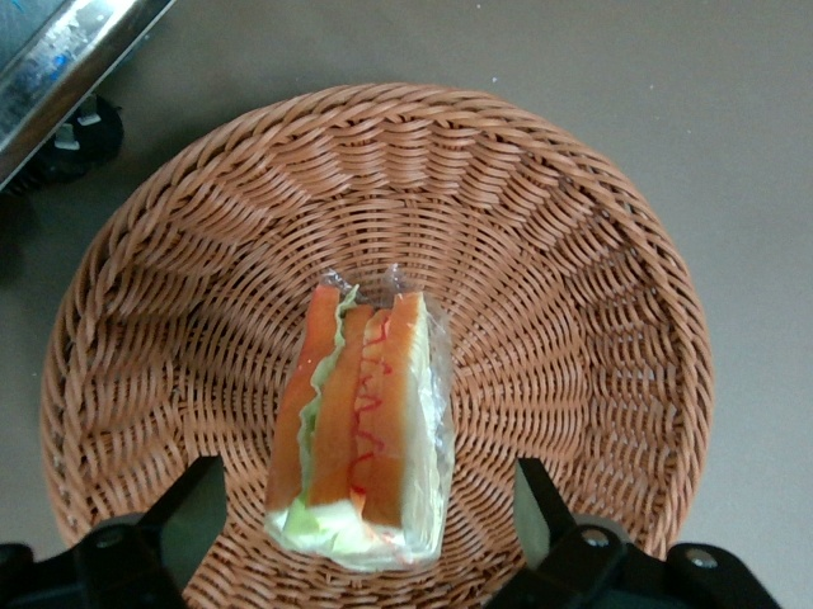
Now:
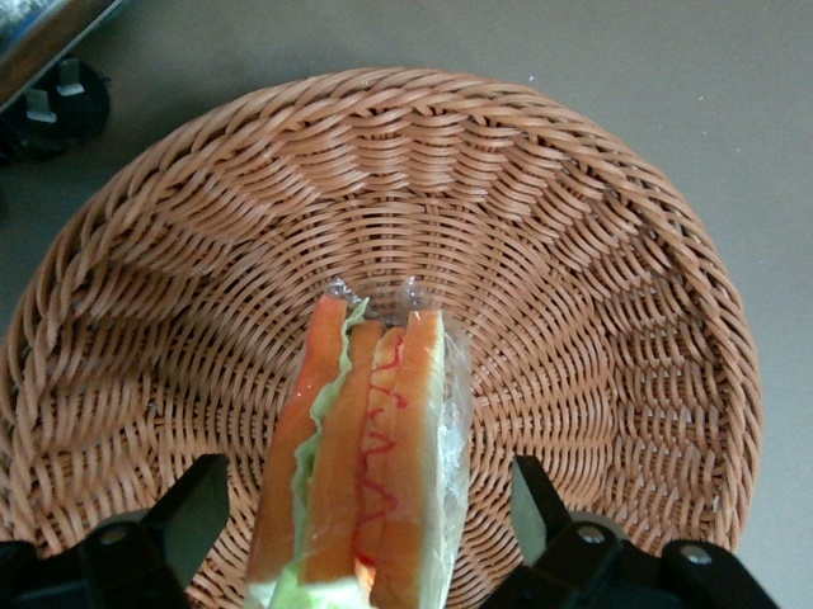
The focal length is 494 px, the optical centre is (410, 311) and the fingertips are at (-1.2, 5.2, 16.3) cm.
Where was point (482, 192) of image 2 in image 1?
[454, 185]
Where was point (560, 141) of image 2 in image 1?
[515, 137]
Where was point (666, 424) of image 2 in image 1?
[632, 383]
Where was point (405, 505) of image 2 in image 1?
[390, 446]
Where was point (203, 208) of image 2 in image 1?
[210, 215]
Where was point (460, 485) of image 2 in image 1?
[446, 440]
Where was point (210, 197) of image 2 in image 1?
[215, 205]
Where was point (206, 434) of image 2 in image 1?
[224, 414]
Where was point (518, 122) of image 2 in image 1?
[478, 123]
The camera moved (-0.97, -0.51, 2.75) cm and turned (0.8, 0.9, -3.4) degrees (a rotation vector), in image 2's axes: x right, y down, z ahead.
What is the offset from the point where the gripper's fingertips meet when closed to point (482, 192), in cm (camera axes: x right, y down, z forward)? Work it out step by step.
Same point in image 1: (454, 185)
Lens distortion: small
Without the rotation = (454, 185) rotated by (-0.8, -0.9, 3.4) degrees = (453, 195)
Parallax in x = 453 - 482 = -29 px
Pixels from centre = 453 - 410 = 43 px
Depth = (focal length × move right - pixels from centre × move ahead) / parallax = (494 × (-0.97) - 43 × 2.75) / (-29) = (-479.18 - 118.25) / (-29) = -597.43 / (-29) = 20.6 cm
Right of the camera = (x - centre x) × depth / focal length = (482 - 410) × 20.6 / 494 = 3.0 cm
Down from the camera = (y - centre y) × depth / focal length = (192 - 311) × 20.6 / 494 = -5.0 cm
Offset = (right, down, depth) - fingertips = (3.0, -5.0, 20.6) - (-1.2, 5.2, 16.3) = (4.2, -10.2, 4.3) cm
Between the fingers? no
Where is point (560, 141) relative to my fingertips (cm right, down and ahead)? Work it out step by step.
Same point in image 1: (515, 137)
Lens distortion: small
Without the rotation = (515, 137) rotated by (-0.8, -0.9, 3.4) degrees = (516, 152)
Parallax in x = 516 - 560 = -44 px
Pixels from centre = 516 - 410 = 106 px
Depth = (focal length × move right - pixels from centre × move ahead) / parallax = (494 × (-0.97) - 106 × 2.75) / (-44) = (-479.18 - 291.5) / (-44) = -770.68 / (-44) = 17.5 cm
Right of the camera = (x - centre x) × depth / focal length = (560 - 410) × 17.5 / 494 = 5.3 cm
Down from the camera = (y - centre y) × depth / focal length = (141 - 311) × 17.5 / 494 = -6.0 cm
Offset = (right, down, depth) - fingertips = (5.3, -6.0, 17.5) - (-1.2, 5.2, 16.3) = (6.5, -11.2, 1.2) cm
Between the fingers? no
